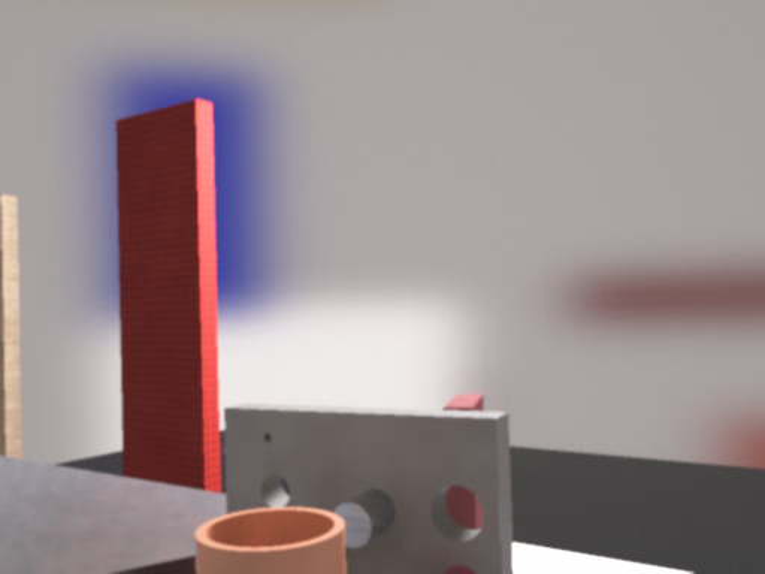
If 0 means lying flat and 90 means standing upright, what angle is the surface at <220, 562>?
About 90°.
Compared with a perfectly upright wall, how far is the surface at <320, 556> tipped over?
About 0°.
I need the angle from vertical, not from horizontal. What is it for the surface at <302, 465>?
About 0°.
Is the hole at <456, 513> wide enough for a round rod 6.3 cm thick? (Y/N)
N.
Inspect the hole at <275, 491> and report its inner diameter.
About 2.0 cm.
